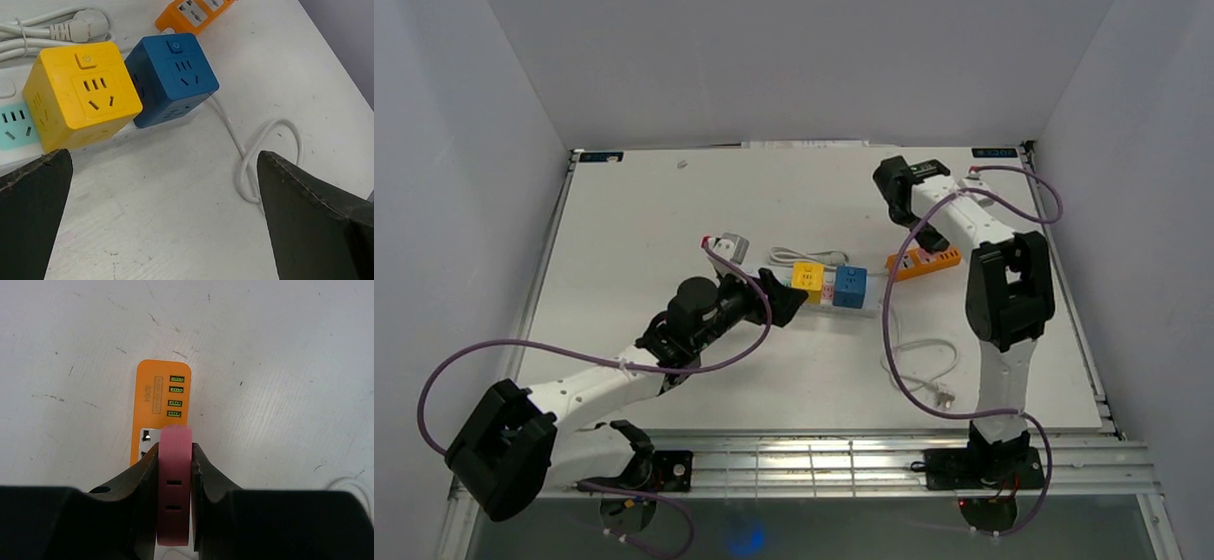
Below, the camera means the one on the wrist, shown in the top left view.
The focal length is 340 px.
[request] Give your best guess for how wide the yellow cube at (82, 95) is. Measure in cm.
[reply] It measures about 7.8 cm.
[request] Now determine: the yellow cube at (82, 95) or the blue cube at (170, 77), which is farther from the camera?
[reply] The more distant is the blue cube.
